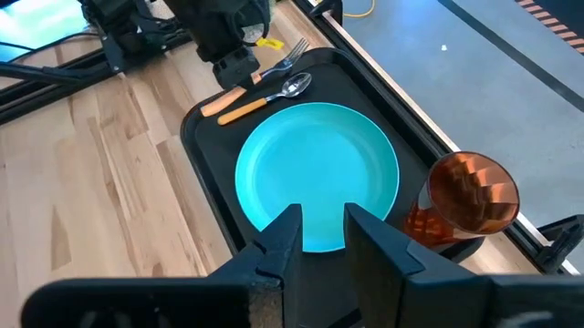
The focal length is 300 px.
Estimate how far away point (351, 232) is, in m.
0.094
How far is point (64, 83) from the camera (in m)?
0.600
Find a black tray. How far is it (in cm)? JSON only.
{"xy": [341, 87], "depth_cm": 57.9}
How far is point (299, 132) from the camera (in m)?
0.529
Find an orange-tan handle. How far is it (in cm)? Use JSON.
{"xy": [228, 117], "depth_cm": 55.7}
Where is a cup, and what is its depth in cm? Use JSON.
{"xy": [465, 208], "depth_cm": 36.8}
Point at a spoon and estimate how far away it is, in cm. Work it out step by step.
Pixel: (295, 86)
Edge pixels: (224, 124), (310, 77)
Span in pixels = √((310 - 224)² + (124 - 77)²) = 98 px
Physical span ≈ 19.0 cm
Distance from the camera = focal length · physical span / span in pixels = 300 · 19.0 / 98 = 58.2 cm
